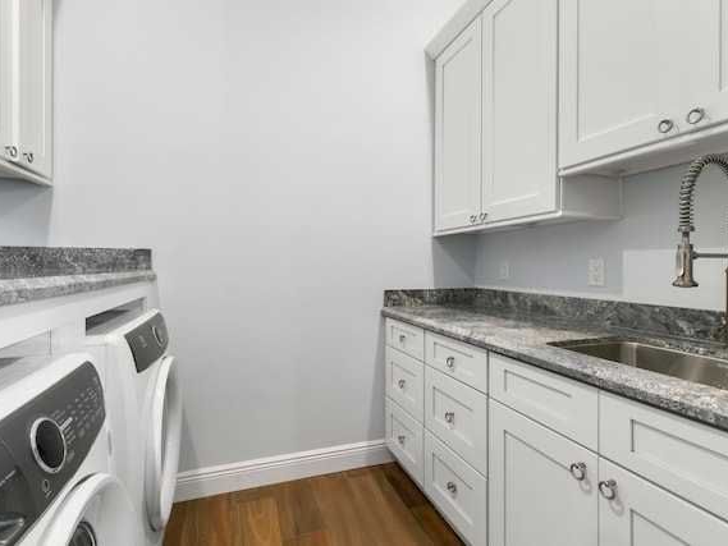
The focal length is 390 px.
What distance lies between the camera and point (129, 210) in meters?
1.74

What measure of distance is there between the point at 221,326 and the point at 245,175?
29.3 inches

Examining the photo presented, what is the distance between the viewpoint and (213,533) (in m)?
1.57

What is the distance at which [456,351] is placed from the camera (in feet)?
4.72

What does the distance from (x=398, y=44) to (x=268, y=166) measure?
101cm

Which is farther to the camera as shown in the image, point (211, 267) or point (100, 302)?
point (211, 267)

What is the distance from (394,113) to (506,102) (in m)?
0.68

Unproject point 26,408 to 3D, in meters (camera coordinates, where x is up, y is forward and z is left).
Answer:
(-0.16, 0.46, 0.41)

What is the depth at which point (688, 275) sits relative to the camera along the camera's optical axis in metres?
0.99

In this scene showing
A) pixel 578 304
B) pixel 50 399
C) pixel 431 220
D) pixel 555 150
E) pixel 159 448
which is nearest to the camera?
pixel 50 399

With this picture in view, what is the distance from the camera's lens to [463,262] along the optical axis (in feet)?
7.52

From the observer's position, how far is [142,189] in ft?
5.76

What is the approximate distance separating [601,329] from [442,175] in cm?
109

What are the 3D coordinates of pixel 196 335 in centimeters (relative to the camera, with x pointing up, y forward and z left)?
(-30, 183, 80)

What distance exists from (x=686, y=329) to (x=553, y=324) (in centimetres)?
41

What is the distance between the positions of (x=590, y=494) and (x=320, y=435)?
1.40 metres

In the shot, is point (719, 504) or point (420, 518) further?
point (420, 518)

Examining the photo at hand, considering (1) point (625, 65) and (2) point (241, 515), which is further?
(2) point (241, 515)

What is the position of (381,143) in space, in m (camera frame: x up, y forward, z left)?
(0.70, 2.11, -0.10)

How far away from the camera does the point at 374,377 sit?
6.97 feet

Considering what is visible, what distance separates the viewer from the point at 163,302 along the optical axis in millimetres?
1784

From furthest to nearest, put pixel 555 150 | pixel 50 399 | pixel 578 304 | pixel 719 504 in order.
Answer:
pixel 578 304, pixel 555 150, pixel 719 504, pixel 50 399

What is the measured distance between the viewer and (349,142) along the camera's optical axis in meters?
2.05
